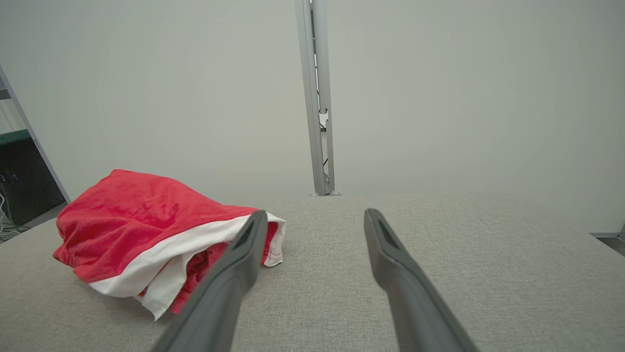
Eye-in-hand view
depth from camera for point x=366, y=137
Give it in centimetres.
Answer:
Looks like 70.3 cm.
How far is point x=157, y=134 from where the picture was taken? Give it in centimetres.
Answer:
Estimated at 75.8 cm.
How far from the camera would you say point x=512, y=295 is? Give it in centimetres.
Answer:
Maybe 22.8 cm.
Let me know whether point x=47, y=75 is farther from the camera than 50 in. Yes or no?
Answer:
No.
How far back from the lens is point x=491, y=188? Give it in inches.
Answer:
Point x=491, y=188 sits about 27.6 in away.
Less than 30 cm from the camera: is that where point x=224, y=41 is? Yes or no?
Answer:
No.
